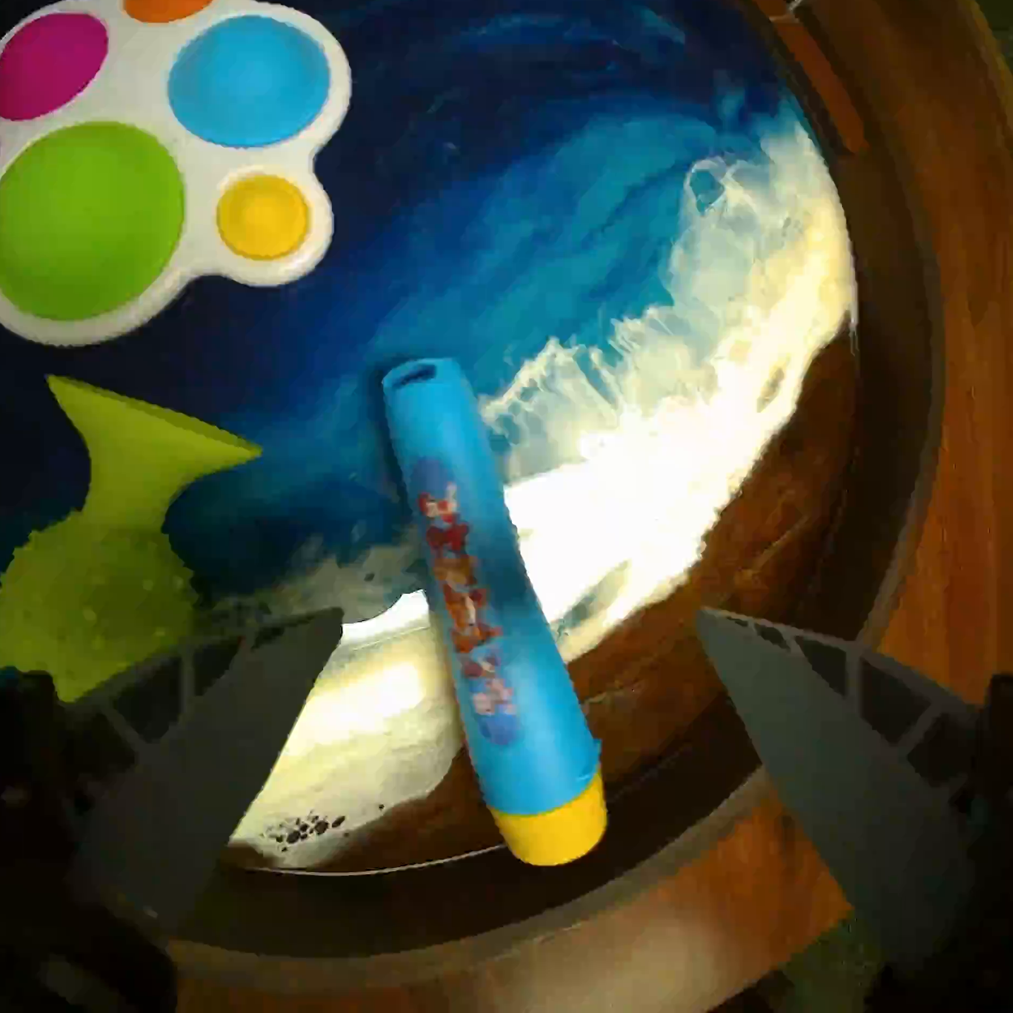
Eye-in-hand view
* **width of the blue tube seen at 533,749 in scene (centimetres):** 3.0
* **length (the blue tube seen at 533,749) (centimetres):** 13.5
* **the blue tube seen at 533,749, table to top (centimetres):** 3.8
